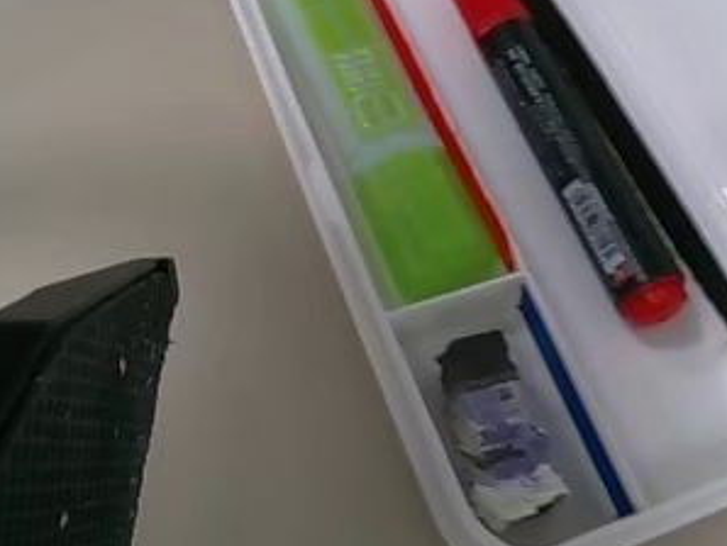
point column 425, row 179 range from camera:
25 cm
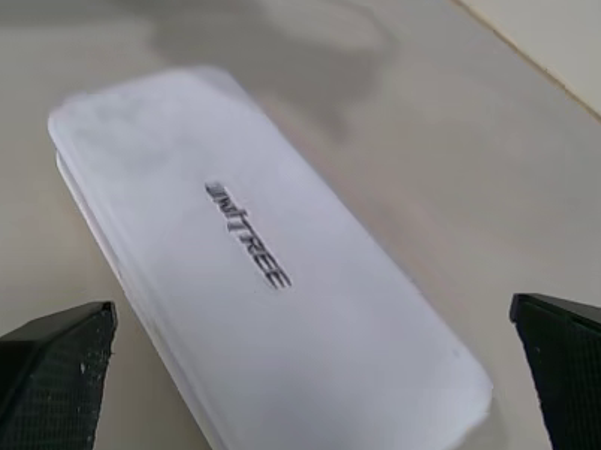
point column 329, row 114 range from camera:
29 cm
